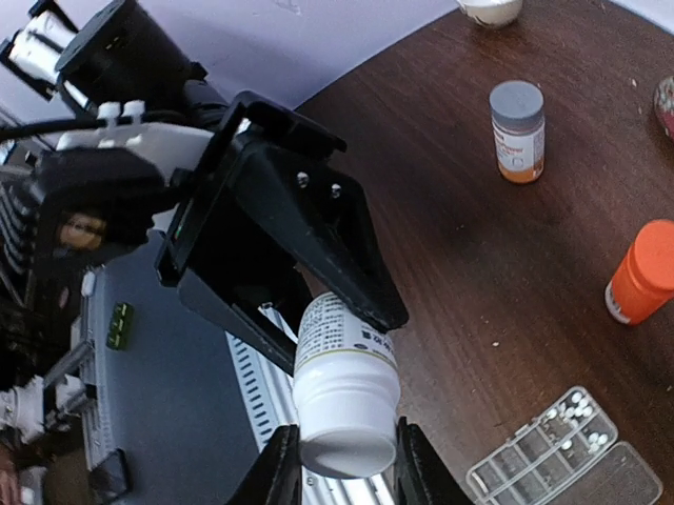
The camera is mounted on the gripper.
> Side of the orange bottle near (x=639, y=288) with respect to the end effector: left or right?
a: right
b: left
a
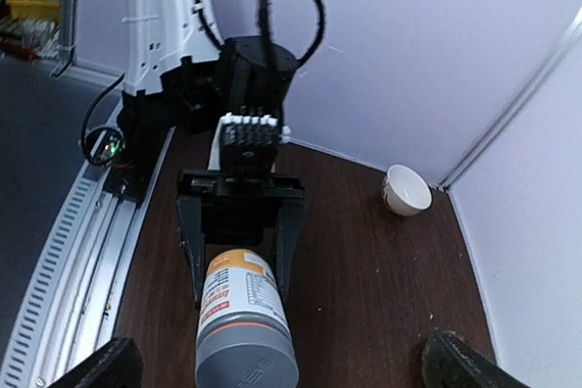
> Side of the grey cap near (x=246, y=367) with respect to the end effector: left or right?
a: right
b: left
b
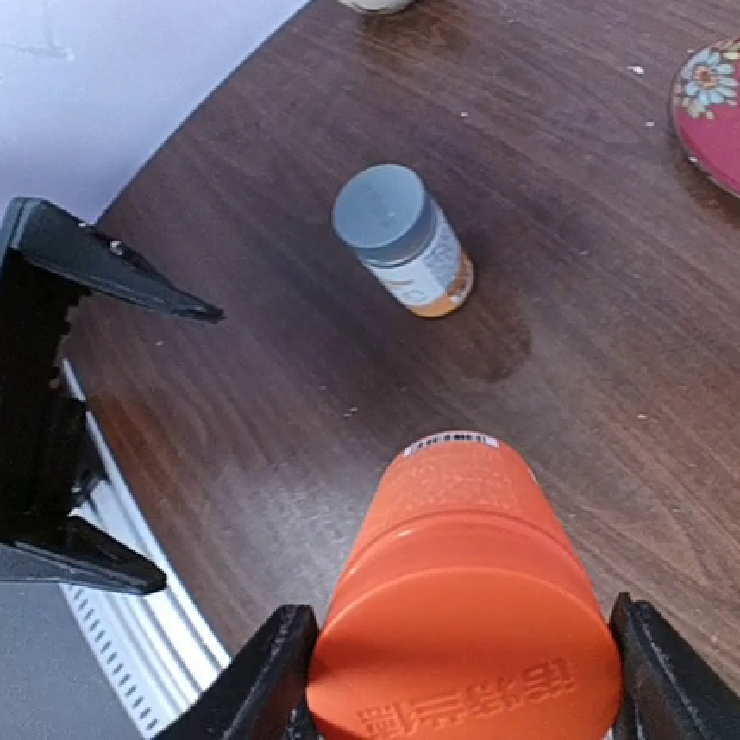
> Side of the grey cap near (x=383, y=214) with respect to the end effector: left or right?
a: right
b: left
b
